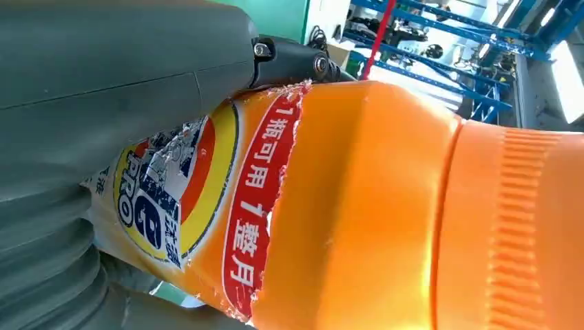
Query: How much distance separates the camera from the point at (295, 32)? No need to be exact. Spell it out.
Result: Twenty-nine inches.
